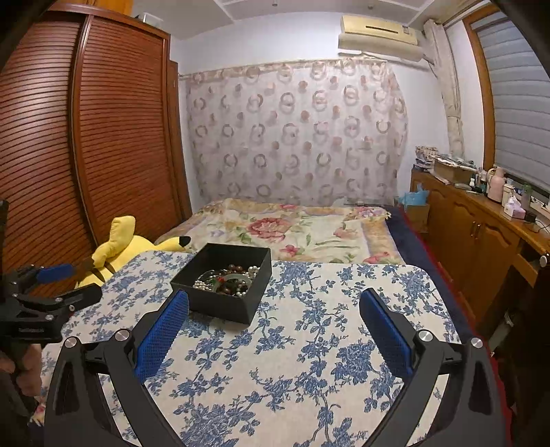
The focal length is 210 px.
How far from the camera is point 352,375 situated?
19.7cm

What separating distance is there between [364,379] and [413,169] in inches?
89.53

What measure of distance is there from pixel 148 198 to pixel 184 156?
49.98 inches

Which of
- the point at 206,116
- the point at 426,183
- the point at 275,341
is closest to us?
the point at 275,341

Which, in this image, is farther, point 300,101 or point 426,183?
point 300,101

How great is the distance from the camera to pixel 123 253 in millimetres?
635

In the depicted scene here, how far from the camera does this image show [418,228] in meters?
1.567

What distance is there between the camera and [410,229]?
3.563 ft

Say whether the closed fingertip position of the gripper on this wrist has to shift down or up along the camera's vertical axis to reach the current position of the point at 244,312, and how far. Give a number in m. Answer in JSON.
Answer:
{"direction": "down", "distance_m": 0.072}

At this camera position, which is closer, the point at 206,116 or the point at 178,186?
the point at 178,186

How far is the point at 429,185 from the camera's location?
150.9 cm

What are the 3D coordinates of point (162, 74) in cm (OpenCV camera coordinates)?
(-74.8, -105.3, 97.2)

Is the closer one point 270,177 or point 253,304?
point 253,304

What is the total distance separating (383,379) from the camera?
0.595 feet

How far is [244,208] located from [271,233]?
42.9 centimetres

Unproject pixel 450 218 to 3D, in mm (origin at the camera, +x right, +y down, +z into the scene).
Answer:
(1330, -105, 1188)

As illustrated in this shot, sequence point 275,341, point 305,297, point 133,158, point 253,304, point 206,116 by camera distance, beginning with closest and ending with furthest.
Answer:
point 275,341 → point 253,304 → point 305,297 → point 133,158 → point 206,116

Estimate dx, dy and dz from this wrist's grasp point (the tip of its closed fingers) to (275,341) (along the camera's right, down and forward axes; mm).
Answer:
(1, 111, 129)

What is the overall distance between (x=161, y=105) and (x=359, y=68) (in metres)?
1.822

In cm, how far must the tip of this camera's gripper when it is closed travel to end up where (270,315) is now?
19.5

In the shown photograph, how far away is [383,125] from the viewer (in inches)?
66.73

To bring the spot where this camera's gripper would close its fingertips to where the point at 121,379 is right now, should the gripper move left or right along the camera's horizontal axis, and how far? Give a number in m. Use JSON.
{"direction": "left", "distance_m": 0.049}

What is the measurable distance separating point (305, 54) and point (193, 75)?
1.249 m

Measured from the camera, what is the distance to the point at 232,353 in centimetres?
24.2

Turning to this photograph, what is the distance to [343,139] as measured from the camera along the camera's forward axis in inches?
73.99

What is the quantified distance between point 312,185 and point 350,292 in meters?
1.924

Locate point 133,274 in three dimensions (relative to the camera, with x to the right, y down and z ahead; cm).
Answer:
(-32.4, 9.8, 40.7)
